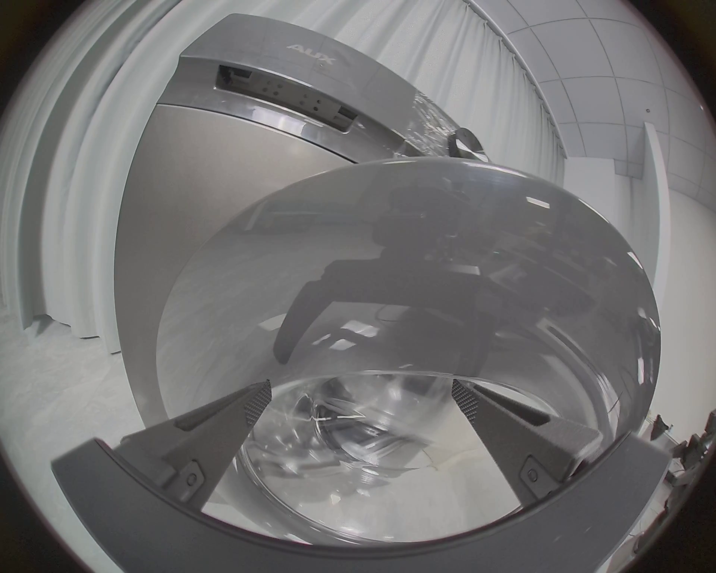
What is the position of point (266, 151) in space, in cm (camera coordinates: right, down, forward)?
(-7.1, -10.5, 12.4)

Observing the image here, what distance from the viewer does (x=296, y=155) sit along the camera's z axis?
133mm

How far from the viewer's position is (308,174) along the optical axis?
142 mm

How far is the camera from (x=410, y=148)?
0.15m

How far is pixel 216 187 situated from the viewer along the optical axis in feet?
0.39

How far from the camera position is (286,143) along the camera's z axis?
12.7cm

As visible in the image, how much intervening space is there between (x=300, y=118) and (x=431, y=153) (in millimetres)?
127

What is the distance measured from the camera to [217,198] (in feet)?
0.40

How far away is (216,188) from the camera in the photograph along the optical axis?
12.0 centimetres

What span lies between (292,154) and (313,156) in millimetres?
17

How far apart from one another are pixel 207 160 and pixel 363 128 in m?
0.13

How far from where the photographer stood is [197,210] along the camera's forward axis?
0.12 m

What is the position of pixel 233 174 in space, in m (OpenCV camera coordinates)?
(-0.095, -0.087, 0.121)

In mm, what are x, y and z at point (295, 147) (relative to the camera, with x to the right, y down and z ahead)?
(-49, -111, 130)

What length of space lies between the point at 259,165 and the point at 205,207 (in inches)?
2.10

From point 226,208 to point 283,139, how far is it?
71mm

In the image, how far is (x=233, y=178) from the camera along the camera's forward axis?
0.12 meters

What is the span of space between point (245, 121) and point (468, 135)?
0.24 metres
